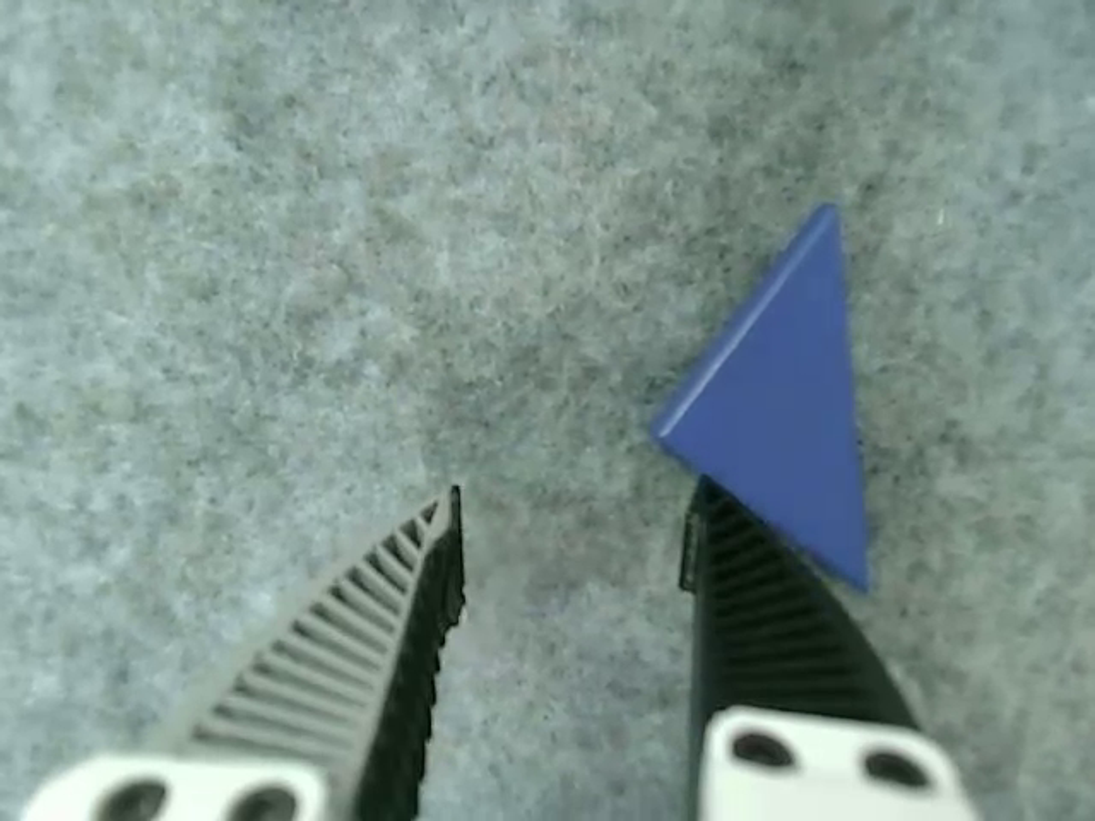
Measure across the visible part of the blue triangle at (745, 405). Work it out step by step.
Real size ≈ 3.2 cm
Edges: (661, 413), (852, 396)
Size in pixels = √((852 − 661)² + (413 − 396)²) = 192 px
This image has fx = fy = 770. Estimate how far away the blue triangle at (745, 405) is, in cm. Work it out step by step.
Depth = focal length × real size ÷ size in pixels = 770 × 3.2 ÷ 192 = 12.8 cm
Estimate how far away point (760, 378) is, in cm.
13.0
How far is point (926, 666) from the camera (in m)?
0.149
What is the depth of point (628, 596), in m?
0.141
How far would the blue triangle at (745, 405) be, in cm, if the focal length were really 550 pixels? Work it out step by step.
Depth = focal length × real size ÷ size in pixels = 550 × 3.2 ÷ 192 = 9.2 cm
